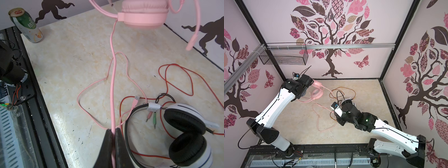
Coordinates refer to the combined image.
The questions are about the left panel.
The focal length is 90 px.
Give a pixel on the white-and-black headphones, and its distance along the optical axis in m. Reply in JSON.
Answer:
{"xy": [186, 130], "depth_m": 0.289}

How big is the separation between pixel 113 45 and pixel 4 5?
0.52 meters

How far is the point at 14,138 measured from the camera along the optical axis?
0.954ft

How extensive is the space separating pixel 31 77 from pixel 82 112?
24.4 cm

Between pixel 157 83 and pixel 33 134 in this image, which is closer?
pixel 33 134

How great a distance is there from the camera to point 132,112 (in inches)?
11.92

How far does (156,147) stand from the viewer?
301 millimetres

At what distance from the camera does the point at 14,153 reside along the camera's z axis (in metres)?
0.28

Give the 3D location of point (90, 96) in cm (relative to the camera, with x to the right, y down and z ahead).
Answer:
(-7.9, 4.2, 35.5)

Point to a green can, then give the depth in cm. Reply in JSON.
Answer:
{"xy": [26, 26], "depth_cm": 37.0}

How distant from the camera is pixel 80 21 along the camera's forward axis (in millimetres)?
517

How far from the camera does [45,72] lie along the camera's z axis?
0.38 metres

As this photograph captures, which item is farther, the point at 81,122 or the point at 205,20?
the point at 205,20

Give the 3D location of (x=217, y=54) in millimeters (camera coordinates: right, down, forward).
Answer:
(518, -136, 448)

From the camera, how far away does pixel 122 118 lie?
0.33m

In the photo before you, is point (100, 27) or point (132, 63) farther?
point (100, 27)

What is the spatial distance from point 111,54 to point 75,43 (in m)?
0.18

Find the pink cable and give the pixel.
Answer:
(112, 87)

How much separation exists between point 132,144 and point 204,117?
0.28 m

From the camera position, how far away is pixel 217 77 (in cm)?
41.2
